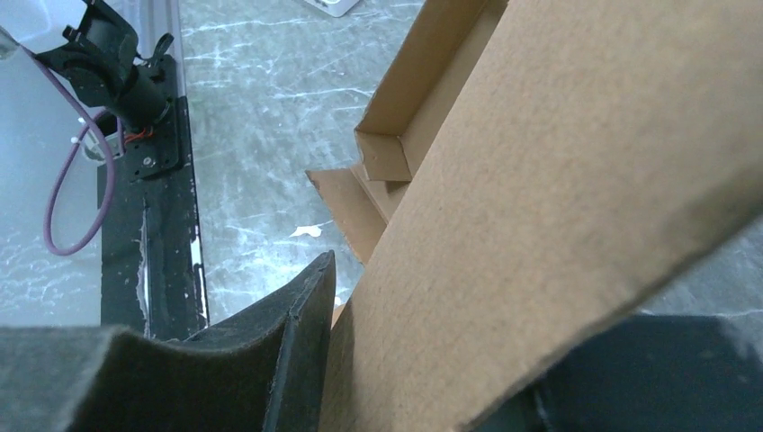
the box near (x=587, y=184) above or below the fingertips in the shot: Above
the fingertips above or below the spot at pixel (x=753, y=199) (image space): Below
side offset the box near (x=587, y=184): Right 3 centimetres
